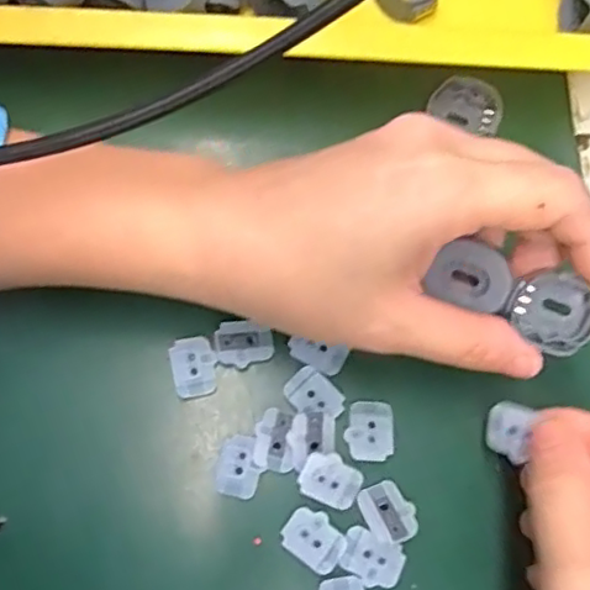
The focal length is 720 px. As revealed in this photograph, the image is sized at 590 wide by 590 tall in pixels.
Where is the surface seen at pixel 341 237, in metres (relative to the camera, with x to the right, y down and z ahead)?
(0.013, -0.017, 0.213)

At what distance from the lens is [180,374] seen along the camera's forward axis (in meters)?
0.264

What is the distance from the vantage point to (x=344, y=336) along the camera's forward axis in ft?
0.744

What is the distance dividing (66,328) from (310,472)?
0.363 feet

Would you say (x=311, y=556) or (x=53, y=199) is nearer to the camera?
(x=53, y=199)

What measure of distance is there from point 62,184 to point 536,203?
14.3 cm

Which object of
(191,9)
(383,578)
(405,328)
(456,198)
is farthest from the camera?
(191,9)

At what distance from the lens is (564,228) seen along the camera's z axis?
21.6cm

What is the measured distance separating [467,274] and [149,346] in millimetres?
125

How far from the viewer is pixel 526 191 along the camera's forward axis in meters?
0.206

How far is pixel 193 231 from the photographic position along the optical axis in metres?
0.223

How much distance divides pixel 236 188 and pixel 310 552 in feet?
0.418

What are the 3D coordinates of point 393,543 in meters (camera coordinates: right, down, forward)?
(0.034, 0.086, 0.250)

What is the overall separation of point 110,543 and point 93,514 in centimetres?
1.3

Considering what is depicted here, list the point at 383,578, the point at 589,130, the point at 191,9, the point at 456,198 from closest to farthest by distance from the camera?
the point at 456,198 < the point at 383,578 < the point at 191,9 < the point at 589,130

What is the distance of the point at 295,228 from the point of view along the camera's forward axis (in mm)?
217

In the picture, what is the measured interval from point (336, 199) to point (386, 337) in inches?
1.81

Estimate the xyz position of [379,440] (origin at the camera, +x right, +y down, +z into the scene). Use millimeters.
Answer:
(31, 53, 262)

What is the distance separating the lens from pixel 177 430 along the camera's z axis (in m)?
0.275

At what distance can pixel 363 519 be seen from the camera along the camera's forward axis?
257 millimetres

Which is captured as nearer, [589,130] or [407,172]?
[407,172]

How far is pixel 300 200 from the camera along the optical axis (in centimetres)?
21.9
